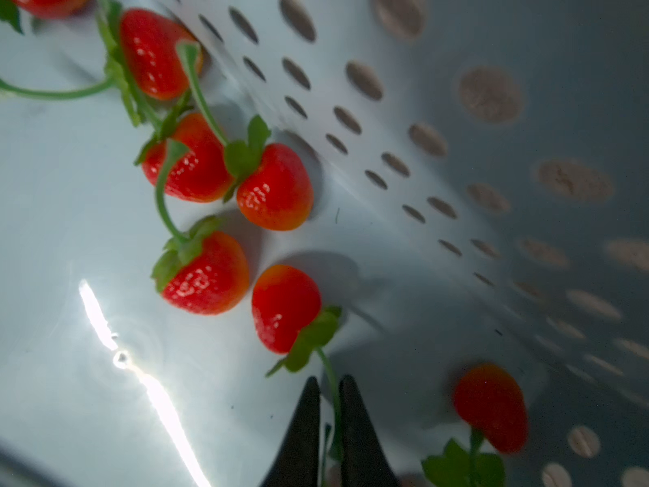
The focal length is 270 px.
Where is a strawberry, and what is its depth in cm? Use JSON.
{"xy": [151, 34], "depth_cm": 7.8}
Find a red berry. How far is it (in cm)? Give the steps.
Pixel: (286, 293)
Edge pixels: (258, 334), (306, 274)
Span in the image = √((306 − 258)² + (334 − 274)²) = 77 px
True span ≈ 2.4 cm
Depth = focal length × true span ÷ span in the image = 270 × 2.4 ÷ 77 = 8.4 cm
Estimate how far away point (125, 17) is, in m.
0.077
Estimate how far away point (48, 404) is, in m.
0.094
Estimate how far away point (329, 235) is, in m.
0.102
